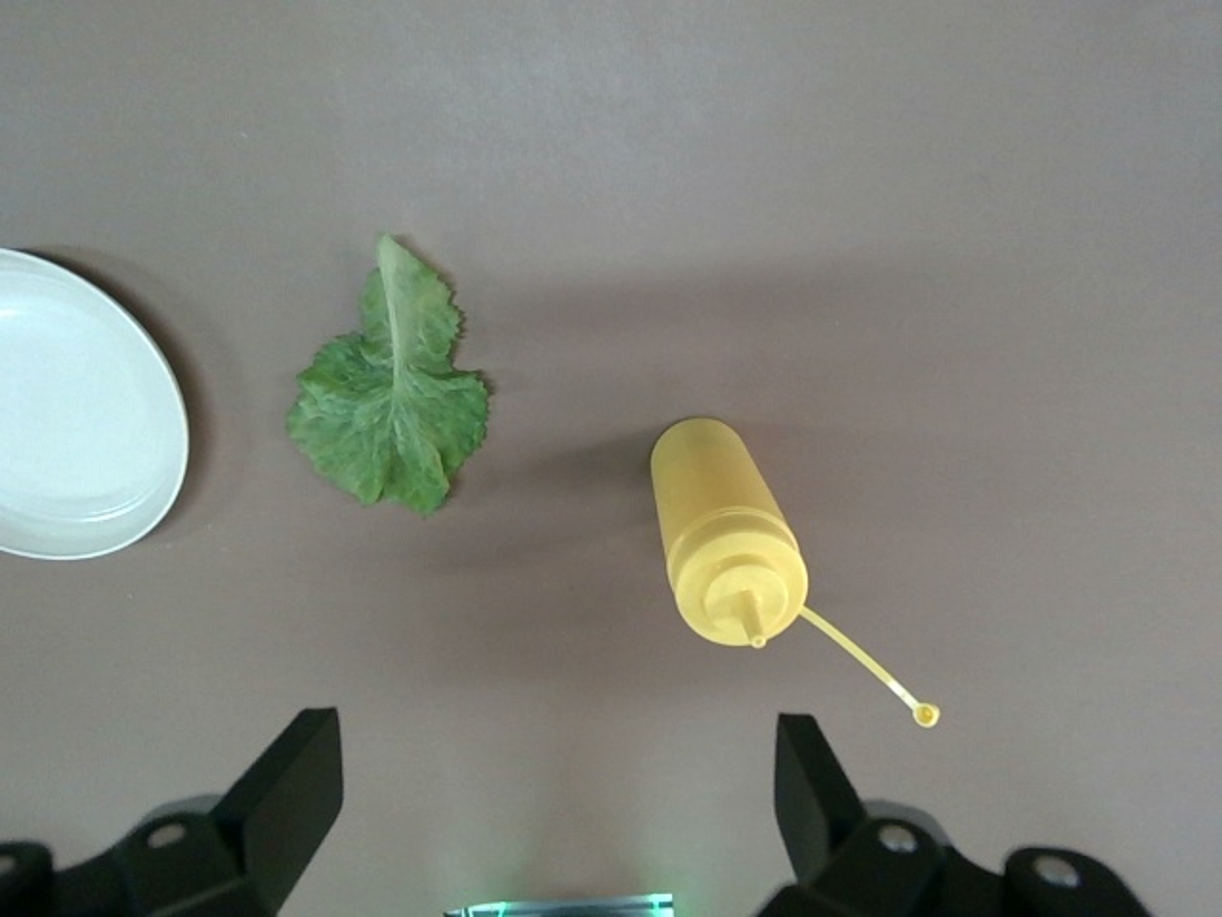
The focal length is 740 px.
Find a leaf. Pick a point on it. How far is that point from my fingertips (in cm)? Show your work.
Where the fingertips would meet: at (566, 730), depth ≈ 16.4 cm
Leaf: at (384, 419), depth ≈ 46.2 cm
Ahead = object depth - fingertip depth = 46.2 - 16.4 = 29.8 cm
Right of the fingertips ≈ -13.3 cm
Down from the fingertips ≈ -8.6 cm
Straight-line distance = √(ahead² + right² + down²) = √(29.8² + (-13.3)² + (-8.6)²) = 33.7 cm
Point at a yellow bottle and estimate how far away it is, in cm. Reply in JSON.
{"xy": [736, 568], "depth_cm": 32.8}
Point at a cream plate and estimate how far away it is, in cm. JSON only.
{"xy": [90, 400], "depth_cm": 46.6}
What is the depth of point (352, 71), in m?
0.407
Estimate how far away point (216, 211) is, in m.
0.433
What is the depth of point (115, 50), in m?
0.402
